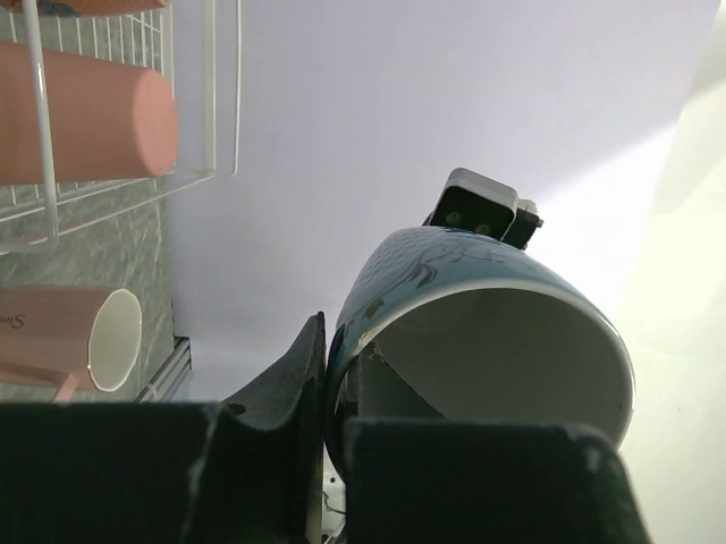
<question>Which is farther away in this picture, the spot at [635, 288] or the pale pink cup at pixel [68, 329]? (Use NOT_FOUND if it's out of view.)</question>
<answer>the spot at [635, 288]</answer>
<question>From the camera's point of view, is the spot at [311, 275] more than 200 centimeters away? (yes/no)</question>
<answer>no</answer>
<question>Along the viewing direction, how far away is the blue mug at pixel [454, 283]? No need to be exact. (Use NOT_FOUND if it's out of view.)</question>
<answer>11 centimeters</answer>
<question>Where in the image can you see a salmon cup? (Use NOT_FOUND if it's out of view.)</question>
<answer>[79, 125]</answer>
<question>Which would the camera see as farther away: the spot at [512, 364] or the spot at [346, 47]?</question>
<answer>the spot at [346, 47]</answer>
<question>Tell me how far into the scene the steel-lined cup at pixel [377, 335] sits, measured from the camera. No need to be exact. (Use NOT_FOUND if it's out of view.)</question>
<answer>NOT_FOUND</answer>
